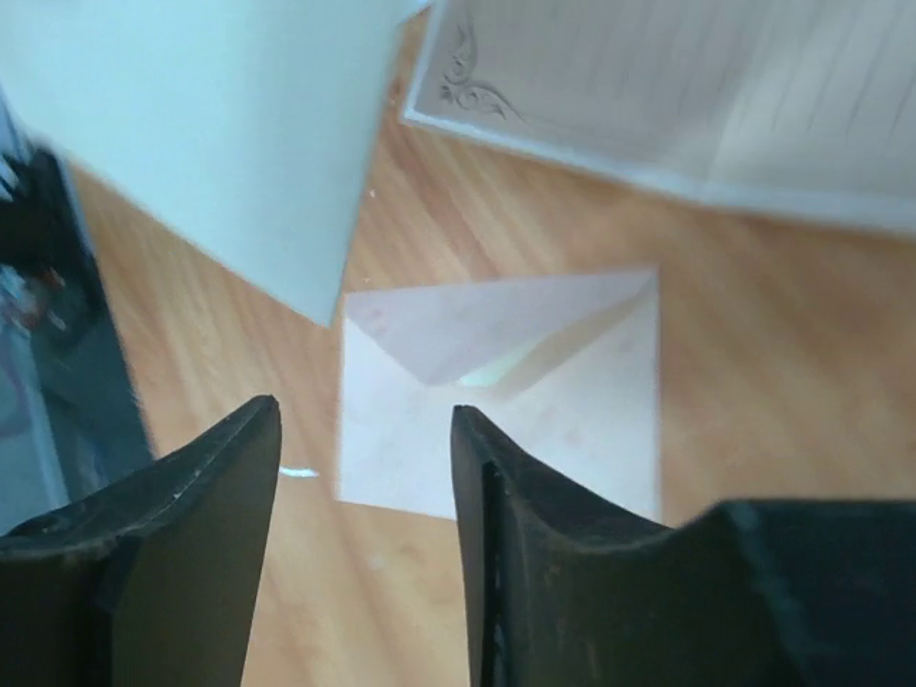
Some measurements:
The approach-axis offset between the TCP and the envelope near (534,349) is 8.8 centimetres.
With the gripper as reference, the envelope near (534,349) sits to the right.
